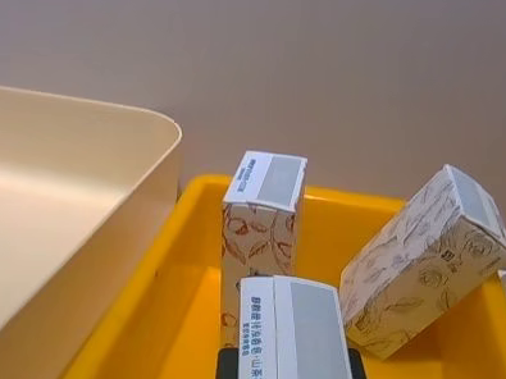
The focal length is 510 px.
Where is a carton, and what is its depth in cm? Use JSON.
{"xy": [445, 243], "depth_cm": 24.2}
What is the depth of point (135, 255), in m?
0.306
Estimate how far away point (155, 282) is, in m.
0.244
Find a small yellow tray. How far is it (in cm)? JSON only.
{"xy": [149, 356], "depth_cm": 25.0}
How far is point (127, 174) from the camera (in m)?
0.408
